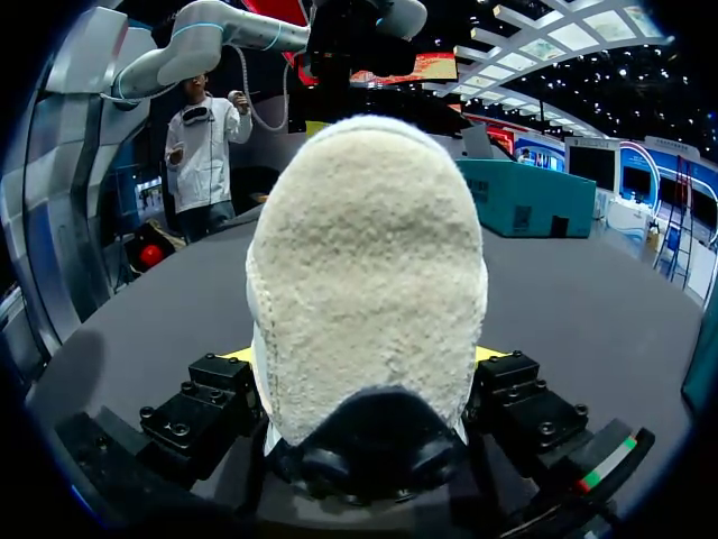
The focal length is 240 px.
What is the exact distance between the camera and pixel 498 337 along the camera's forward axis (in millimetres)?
153

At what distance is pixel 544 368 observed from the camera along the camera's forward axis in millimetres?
114

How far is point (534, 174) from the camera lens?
332mm

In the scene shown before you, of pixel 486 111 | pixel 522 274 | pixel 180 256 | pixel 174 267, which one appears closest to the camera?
pixel 522 274

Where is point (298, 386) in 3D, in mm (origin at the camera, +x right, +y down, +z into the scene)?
(-17, 33, 54)

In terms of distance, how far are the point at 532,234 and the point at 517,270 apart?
187 millimetres

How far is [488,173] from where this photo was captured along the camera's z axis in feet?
1.351

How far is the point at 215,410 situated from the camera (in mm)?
48

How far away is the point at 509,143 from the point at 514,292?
6305 millimetres

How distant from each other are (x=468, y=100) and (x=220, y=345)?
6.214m

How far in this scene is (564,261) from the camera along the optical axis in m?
0.274

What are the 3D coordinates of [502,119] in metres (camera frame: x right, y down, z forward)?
(3.416, -3.436, 4.424)

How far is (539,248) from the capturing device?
1.075ft

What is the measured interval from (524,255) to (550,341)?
20.3 cm

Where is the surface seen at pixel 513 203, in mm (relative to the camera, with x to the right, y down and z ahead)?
(266, -97, 356)

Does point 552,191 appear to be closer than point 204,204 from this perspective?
Yes

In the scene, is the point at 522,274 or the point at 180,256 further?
the point at 180,256

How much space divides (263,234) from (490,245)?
36.8cm

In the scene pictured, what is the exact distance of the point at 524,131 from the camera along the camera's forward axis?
14.480 feet

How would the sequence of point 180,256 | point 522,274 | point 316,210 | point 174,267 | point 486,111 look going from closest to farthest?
point 316,210 → point 522,274 → point 174,267 → point 180,256 → point 486,111

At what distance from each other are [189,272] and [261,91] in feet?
10.197

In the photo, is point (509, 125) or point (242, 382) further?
point (509, 125)

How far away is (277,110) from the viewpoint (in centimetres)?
217.6
